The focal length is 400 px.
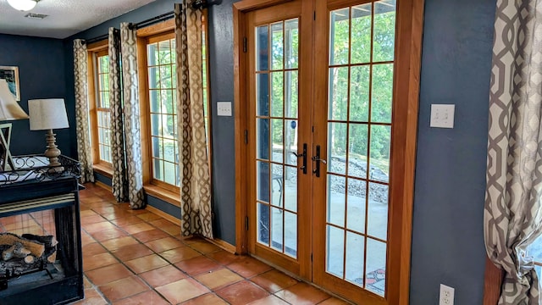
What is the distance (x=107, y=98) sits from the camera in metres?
6.16

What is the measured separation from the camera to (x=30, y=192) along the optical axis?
7.91 ft

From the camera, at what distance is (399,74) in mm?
2219

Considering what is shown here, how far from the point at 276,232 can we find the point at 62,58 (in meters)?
5.65

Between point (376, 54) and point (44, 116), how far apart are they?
2079 mm

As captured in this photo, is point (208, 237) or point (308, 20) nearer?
point (308, 20)

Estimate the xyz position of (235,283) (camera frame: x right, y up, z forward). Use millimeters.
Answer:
(-260, -969, 2965)

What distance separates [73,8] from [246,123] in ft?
9.09

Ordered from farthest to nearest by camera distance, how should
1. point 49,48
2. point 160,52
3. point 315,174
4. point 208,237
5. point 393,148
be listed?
point 49,48
point 160,52
point 208,237
point 315,174
point 393,148

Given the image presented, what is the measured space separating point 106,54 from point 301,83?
4166mm

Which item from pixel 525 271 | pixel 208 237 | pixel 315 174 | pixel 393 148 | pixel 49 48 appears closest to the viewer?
pixel 525 271

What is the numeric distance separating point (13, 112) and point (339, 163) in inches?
79.0

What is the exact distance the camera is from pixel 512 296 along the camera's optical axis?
179cm

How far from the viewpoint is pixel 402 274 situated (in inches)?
90.4

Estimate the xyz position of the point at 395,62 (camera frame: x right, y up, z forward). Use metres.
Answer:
(0.69, 0.50, 2.23)

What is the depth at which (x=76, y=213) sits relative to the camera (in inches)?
102

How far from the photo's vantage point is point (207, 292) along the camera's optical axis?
2.83 meters

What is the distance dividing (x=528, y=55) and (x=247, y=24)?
2069 mm

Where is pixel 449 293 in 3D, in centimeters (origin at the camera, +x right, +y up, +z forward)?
(94, -74, 211)

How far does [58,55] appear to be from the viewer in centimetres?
686

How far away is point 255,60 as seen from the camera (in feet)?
10.4

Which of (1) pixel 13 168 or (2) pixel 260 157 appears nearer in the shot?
(1) pixel 13 168

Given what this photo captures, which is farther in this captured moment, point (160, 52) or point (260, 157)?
point (160, 52)
